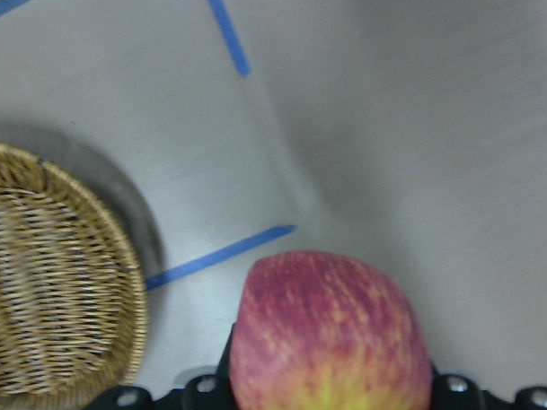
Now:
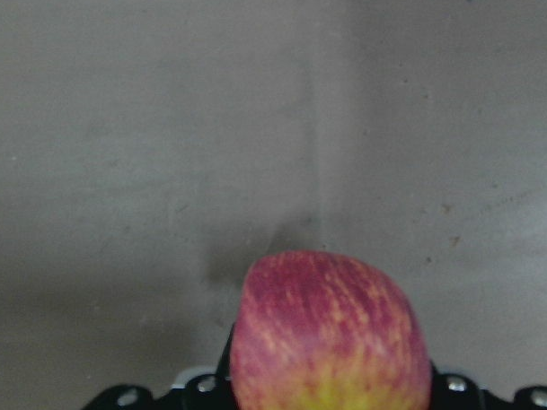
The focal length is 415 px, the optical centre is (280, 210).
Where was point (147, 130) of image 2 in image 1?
[461, 54]
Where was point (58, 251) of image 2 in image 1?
[432, 119]
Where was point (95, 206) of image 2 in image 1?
[445, 94]
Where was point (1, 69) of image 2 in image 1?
[397, 46]
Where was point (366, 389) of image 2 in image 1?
moved
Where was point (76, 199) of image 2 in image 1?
[436, 93]
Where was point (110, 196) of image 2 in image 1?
[450, 88]
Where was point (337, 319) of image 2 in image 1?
moved
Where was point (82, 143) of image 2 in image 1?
[434, 68]
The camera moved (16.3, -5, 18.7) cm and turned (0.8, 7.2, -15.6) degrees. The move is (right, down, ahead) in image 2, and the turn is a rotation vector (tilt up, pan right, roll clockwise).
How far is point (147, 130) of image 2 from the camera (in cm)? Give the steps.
Same point in image 1: (461, 54)
Lens distortion: small
Without the rotation = (461, 54) rotated by (-0.8, -7.2, 15.6) degrees = (434, 113)
Shift in x = 434 - 147 = 287 px
Pixels from centre = 434 - 280 = 154 px
Depth = (focal length * move right - pixels from centre * move ahead) / shift = (415 * 16.3 - 154 * 18.7) / 287 = (6764.5 - 2879.8) / 287 = 3884.7 / 287 = 13.5 cm
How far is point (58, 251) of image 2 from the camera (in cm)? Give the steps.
Same point in image 1: (432, 119)
Lens distortion: small
Without the rotation = (432, 119) rotated by (-0.8, -7.2, 15.6) degrees = (393, 164)
Shift in x = 393 - 58 = 335 px
Pixels from centre = 393 - 280 = 113 px
Depth = (focal length * move right - pixels from centre * move ahead) / shift = (415 * 16.3 - 113 * 18.7) / 335 = (6764.5 - 2113.1) / 335 = 4651.4 / 335 = 13.9 cm
